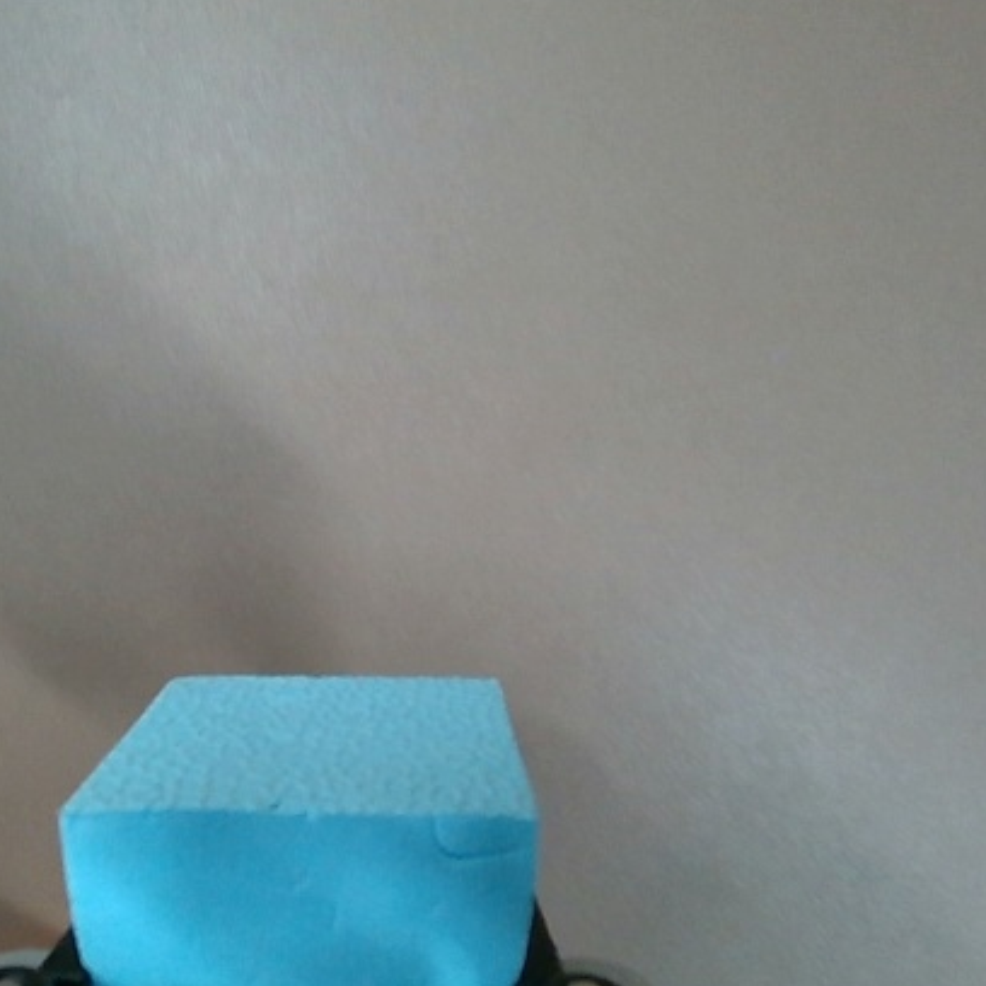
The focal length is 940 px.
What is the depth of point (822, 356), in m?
0.233
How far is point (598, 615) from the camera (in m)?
0.245
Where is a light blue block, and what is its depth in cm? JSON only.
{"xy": [300, 851], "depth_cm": 11.4}
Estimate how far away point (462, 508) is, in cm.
24.0
